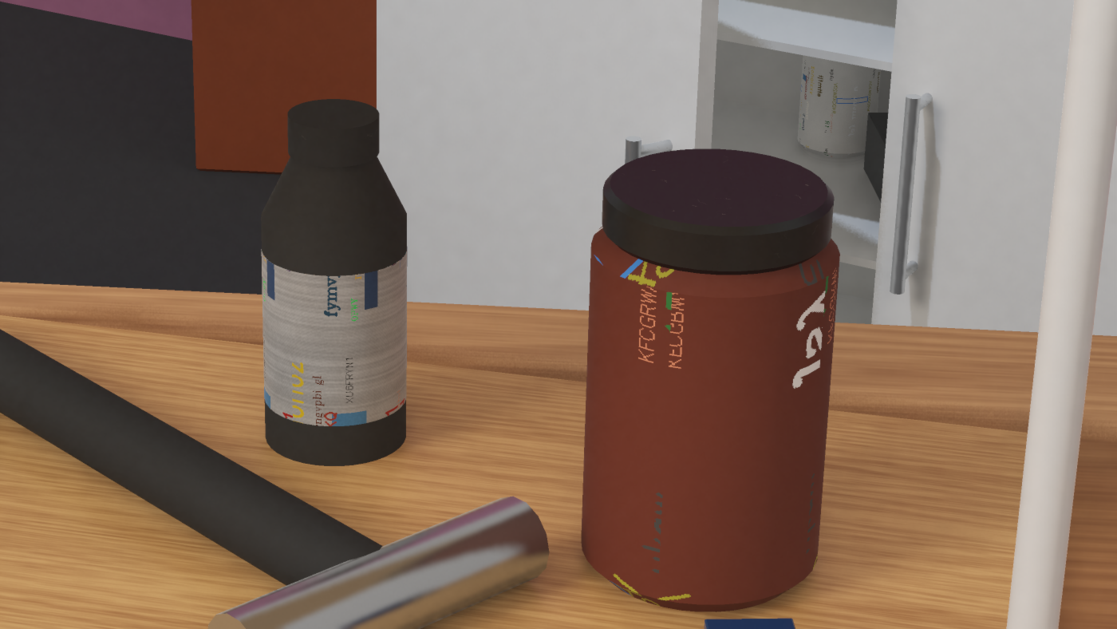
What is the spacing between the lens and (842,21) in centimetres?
204.3

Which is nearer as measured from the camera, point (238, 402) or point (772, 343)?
point (772, 343)

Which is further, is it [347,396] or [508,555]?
[347,396]

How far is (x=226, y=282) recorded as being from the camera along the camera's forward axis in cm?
275.9

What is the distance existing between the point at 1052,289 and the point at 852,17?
148.7 cm

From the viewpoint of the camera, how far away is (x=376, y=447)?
0.90m

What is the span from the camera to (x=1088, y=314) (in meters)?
0.59

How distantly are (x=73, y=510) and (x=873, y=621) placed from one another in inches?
10.25

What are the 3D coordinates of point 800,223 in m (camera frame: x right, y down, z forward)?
(0.070, -0.026, 0.772)

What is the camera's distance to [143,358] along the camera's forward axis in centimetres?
97.5

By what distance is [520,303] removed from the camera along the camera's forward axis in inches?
80.29

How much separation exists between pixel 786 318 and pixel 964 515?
139 millimetres

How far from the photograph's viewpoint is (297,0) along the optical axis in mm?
2963

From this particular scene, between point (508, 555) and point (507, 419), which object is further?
point (507, 419)

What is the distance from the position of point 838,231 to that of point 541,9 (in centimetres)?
31.1

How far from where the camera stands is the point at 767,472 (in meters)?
0.80

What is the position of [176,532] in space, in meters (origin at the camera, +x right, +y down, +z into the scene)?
(-0.122, 0.070, 0.855)
